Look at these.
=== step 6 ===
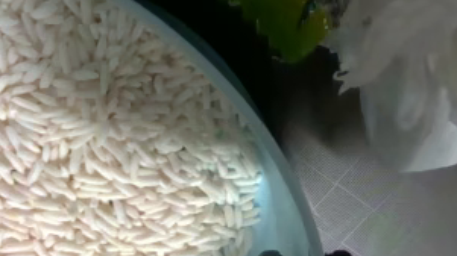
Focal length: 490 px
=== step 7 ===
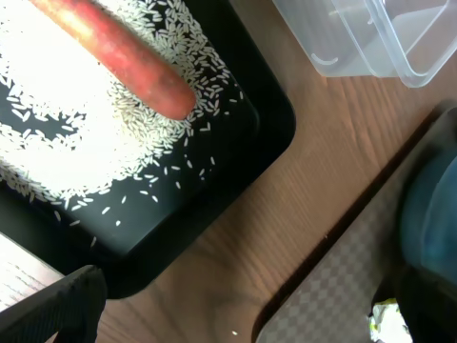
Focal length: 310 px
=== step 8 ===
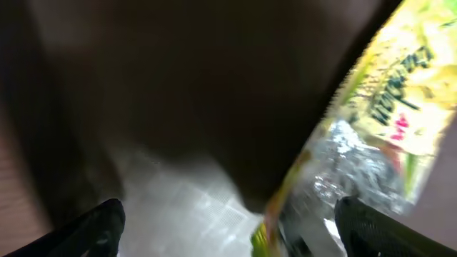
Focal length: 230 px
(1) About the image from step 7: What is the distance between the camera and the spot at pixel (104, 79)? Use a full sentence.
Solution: The z-distance from the camera to the spot at pixel (104, 79) is 21.0 cm.
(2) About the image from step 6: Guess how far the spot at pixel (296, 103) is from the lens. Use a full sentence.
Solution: Along the camera's viewing axis, the spot at pixel (296, 103) is 11.0 cm out.
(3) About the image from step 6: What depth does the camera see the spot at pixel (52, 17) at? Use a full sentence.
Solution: From where the picture was taken, the spot at pixel (52, 17) is about 9.5 cm away.
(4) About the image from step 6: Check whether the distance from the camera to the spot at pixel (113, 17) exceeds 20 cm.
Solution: nope
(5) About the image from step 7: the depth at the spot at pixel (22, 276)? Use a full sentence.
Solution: The camera is separated from the spot at pixel (22, 276) by 21.8 cm.
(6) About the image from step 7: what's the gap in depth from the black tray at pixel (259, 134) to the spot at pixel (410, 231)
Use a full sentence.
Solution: The front-to-back separation from the black tray at pixel (259, 134) back to the spot at pixel (410, 231) is 7.6 cm.
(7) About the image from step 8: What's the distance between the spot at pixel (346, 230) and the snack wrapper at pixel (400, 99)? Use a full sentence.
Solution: As the crow flies, the spot at pixel (346, 230) to the snack wrapper at pixel (400, 99) is 5.9 cm.
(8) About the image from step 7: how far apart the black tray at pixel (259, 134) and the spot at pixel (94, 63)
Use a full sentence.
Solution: The estimated distance from the spot at pixel (94, 63) to the black tray at pixel (259, 134) is 13.2 cm.
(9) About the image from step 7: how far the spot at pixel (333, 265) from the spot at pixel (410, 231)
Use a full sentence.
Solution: The spot at pixel (333, 265) and the spot at pixel (410, 231) are 10.1 cm apart.
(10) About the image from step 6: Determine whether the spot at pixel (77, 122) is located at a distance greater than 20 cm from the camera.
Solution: nope
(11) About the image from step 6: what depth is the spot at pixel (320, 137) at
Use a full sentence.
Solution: From the lens, the spot at pixel (320, 137) is about 11.2 cm away.
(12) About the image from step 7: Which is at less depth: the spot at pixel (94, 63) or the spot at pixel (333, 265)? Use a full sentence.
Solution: The spot at pixel (94, 63) and the spot at pixel (333, 265) differ in depth, and the closer of them is the spot at pixel (94, 63).
